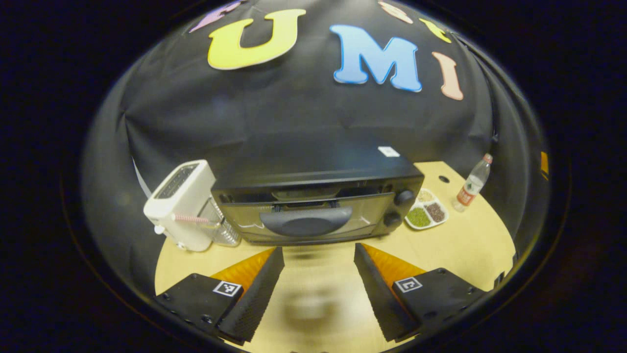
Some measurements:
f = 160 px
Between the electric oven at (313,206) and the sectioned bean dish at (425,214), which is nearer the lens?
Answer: the electric oven
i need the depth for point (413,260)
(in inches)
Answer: about 9.1 inches
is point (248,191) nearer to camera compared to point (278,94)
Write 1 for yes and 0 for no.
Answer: 1
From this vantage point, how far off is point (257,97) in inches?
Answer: about 16.7 inches
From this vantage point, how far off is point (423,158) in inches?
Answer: about 25.8 inches
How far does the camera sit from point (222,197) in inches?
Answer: about 7.7 inches
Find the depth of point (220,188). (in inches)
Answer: about 7.4 inches
